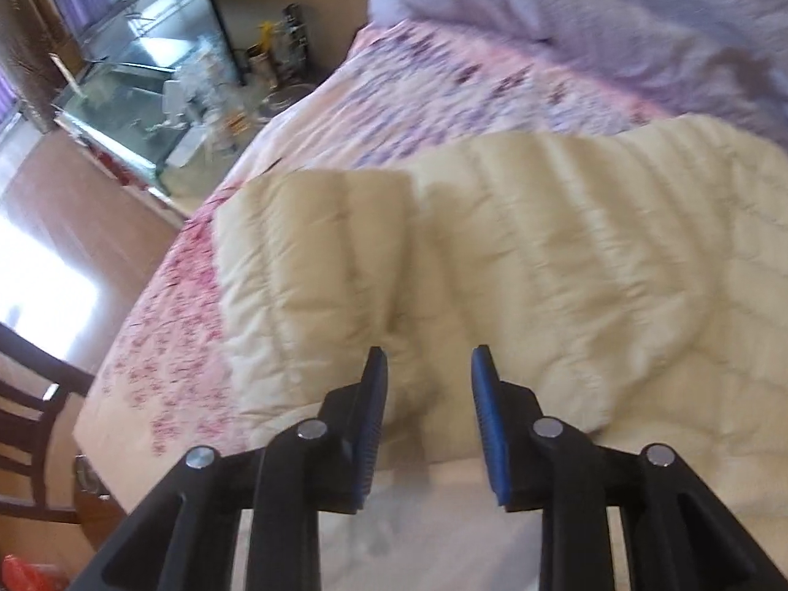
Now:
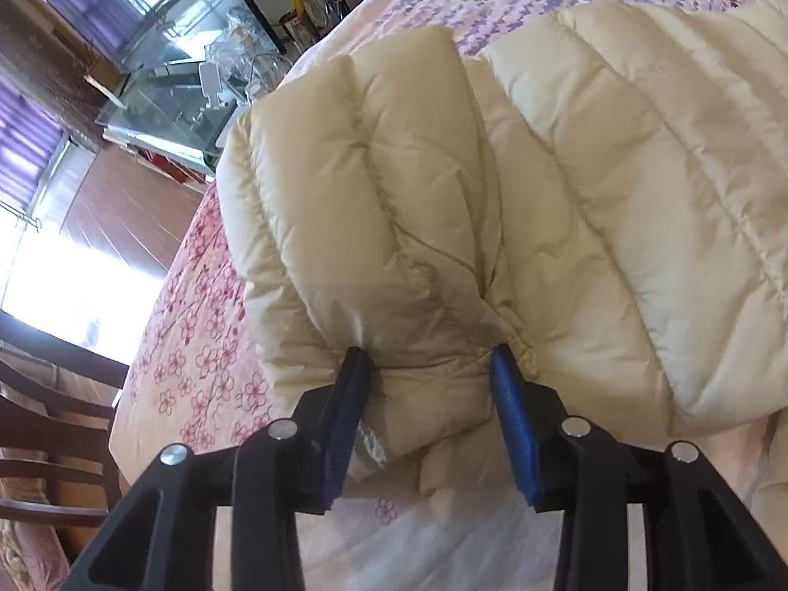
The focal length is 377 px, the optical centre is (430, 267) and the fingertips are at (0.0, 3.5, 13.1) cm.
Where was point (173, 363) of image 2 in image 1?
[146, 368]
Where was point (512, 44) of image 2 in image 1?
[433, 163]
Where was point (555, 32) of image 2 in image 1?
[465, 159]
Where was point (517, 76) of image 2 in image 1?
[430, 194]
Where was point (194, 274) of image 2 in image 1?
[169, 298]
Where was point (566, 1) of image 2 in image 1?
[487, 115]
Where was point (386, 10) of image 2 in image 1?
[343, 97]
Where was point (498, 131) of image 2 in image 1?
[408, 235]
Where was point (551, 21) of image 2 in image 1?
[465, 148]
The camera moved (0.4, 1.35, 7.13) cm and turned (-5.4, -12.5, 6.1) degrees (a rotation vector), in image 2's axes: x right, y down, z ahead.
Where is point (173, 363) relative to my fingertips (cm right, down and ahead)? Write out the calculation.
In image 1: (146, 368)
Lens distortion: too large to triangulate
Estimated depth: about 16.8 cm
Right of the camera: about -14.3 cm
Down from the camera: about 5.3 cm
From the fingertips = (right, down, depth) - fingertips = (-14.3, 5.3, 16.8) - (0.0, 3.5, 13.1) = (-14.3, 1.8, 3.7) cm
Would the fingertips close on that exact spot? no
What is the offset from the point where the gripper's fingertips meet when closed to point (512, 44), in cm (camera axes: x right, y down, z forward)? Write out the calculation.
In image 1: (433, 163)
Lens distortion: too large to triangulate
Estimated depth: about 15.1 cm
Right of the camera: about 3.8 cm
Down from the camera: about -10.4 cm
From the fingertips = (right, down, depth) - fingertips = (3.8, -10.4, 15.1) - (0.0, 3.5, 13.1) = (3.8, -13.9, 2.0) cm
Would the fingertips close on that exact spot? no
